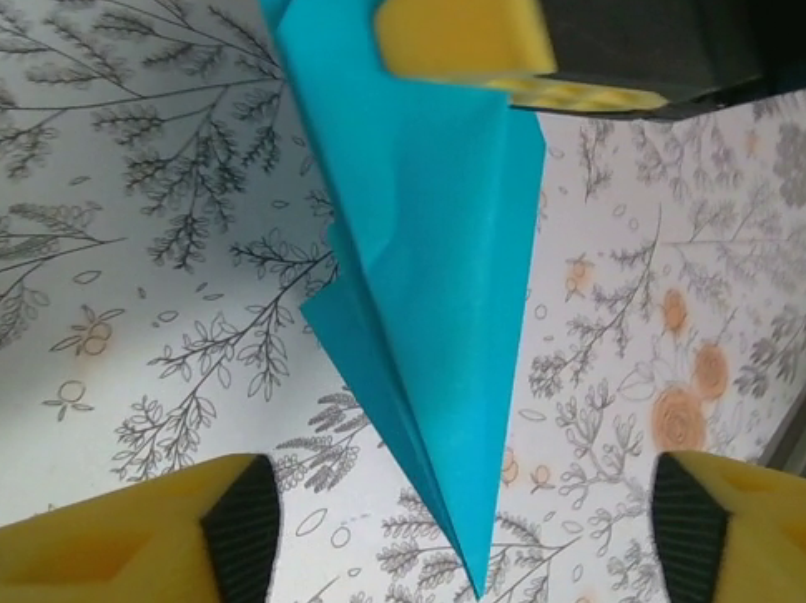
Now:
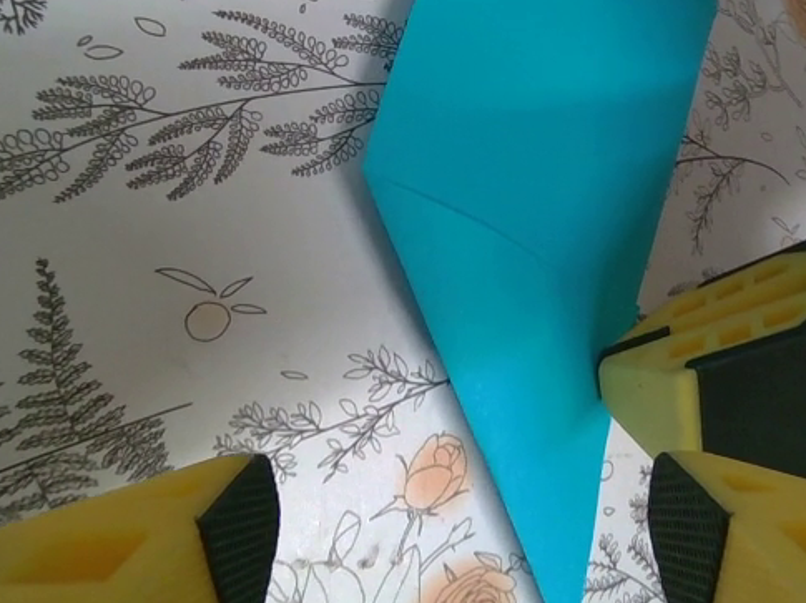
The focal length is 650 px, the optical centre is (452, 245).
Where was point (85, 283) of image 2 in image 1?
out of view
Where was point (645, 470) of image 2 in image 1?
[388, 523]
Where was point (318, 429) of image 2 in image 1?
out of view
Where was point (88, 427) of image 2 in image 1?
out of view
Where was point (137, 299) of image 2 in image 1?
out of view
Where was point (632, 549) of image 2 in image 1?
[390, 597]
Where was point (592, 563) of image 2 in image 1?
out of view
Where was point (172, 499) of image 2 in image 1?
on the gripper
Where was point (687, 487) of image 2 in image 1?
on the gripper
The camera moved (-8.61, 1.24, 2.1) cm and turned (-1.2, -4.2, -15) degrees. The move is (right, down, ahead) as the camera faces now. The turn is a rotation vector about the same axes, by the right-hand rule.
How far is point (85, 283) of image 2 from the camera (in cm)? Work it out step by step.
In image 1: out of view, so can't triangulate
Depth by eye ~ 11.7 cm
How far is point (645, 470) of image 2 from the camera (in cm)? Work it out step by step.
In image 1: (388, 523)
Lens distortion: small
With the camera's turn undone = (388, 523) rotated by (1.2, 4.2, 15) degrees = (369, 486)
Shift in x = 369 - 645 = -276 px
Pixels from centre = 369 - 452 = -83 px
Depth = (focal length * move right - pixels from centre * move ahead) / shift = (650 * (-8.61) - (-83) * 2.1) / (-276) = (-5596.5 - (-174.3)) / (-276) = -5422.2 / (-276) = 19.6 cm
